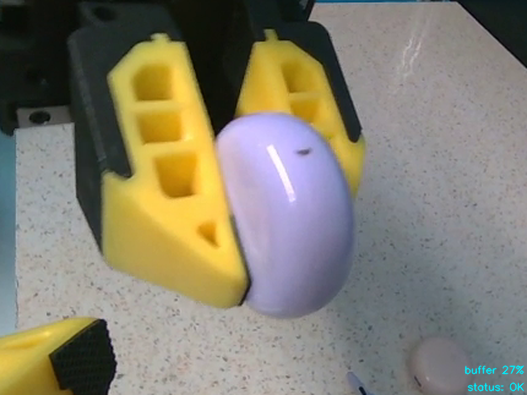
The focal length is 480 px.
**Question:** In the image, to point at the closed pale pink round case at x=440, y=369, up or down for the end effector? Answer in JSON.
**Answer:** {"value": "down"}

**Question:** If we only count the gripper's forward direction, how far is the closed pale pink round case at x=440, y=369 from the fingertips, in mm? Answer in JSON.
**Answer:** {"value_mm": 190}

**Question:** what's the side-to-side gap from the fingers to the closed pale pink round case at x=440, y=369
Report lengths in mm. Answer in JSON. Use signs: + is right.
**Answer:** {"right_mm": 82}

